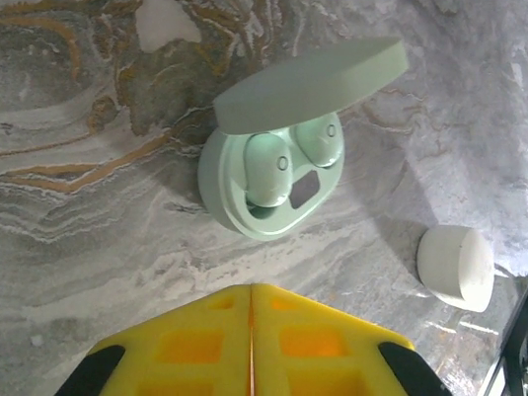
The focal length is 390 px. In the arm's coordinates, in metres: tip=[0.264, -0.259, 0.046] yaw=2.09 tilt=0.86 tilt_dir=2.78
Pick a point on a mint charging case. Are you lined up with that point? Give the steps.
Mint charging case: at (225, 195)
Going straight down, the gripper lands at: (180, 280)
Error right in the image: about 0.004 m
Error up in the image: about 0.027 m
Image right, in the arm's axes = (cos(yaw), sin(yaw)) = (cos(2.09), sin(2.09)) = (-0.496, 0.868)
Image up, in the arm's axes = (-sin(yaw), cos(yaw)) = (-0.868, -0.496)
Move = error right * image right + error up * image up = 0.004 * (-0.496, 0.868) + 0.027 * (-0.868, -0.496) = (-0.025, -0.010) m
New position = tip + move = (0.264, -0.259) + (-0.025, -0.010) = (0.239, -0.269) m
Length of the move = sqrt((-0.025)^2 + (-0.010)^2) = 0.027 m
Lined up (within 0.02 m)? 0.027 >= 0.02, so no
